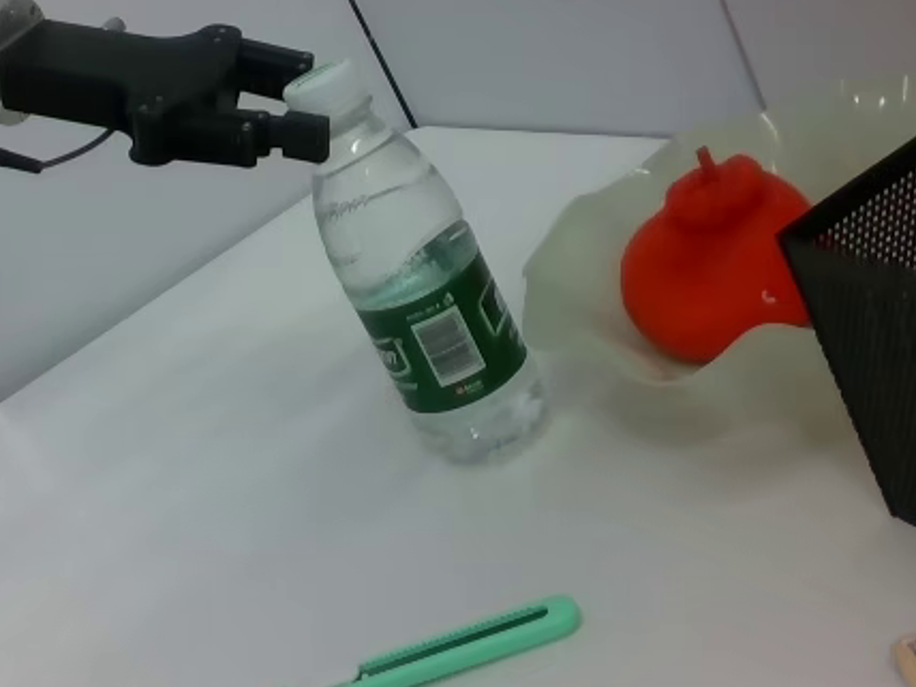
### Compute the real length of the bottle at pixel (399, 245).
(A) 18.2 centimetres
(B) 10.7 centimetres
A

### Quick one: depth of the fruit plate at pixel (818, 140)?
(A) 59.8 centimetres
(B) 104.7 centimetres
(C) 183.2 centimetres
A

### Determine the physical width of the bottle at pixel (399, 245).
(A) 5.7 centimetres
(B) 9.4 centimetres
A

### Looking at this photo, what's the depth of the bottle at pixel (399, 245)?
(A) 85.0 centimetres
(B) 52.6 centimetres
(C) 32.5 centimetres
B

